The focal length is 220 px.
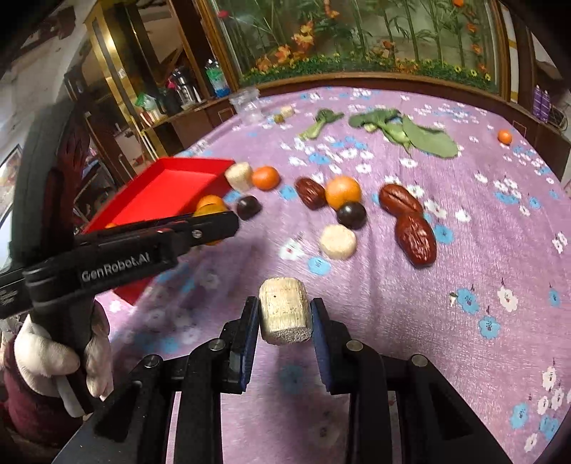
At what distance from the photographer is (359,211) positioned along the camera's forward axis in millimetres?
185

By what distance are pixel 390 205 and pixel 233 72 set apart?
1584 millimetres

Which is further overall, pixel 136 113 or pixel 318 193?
pixel 136 113

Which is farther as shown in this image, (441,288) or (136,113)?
(136,113)

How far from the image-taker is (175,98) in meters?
1.31

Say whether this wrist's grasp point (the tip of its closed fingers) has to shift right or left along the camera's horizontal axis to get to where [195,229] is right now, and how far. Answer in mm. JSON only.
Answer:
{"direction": "left", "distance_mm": 54}

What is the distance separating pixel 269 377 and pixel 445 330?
133mm

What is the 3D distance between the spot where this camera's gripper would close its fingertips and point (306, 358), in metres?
0.04

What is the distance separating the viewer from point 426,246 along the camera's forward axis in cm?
14.4

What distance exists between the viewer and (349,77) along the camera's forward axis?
3.018ft

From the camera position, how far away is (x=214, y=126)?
1382mm

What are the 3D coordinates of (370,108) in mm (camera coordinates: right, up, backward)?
(207, 324, -410)

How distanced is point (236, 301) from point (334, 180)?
0.14 metres

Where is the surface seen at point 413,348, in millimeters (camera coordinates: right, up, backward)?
(91, -70, -120)

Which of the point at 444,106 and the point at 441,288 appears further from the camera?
the point at 444,106

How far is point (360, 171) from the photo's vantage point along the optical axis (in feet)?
0.83

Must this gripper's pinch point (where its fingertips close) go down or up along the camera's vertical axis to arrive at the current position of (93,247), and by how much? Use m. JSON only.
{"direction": "up", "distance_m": 0.036}

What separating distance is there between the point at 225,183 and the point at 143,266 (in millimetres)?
229

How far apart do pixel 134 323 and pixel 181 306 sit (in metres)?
0.07

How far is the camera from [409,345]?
0.12m

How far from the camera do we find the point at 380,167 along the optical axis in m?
0.25

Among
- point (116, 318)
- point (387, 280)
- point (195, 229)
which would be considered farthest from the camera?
point (116, 318)

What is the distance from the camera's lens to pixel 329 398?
11.5cm

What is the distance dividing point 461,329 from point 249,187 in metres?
0.28

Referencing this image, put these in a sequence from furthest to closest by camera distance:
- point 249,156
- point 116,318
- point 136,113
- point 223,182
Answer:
point 136,113
point 249,156
point 223,182
point 116,318

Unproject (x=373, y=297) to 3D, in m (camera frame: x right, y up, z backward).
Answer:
(0.069, -0.039, -0.153)

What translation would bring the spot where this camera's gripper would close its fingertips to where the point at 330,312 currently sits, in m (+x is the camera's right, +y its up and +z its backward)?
(0.035, -0.013, -0.026)
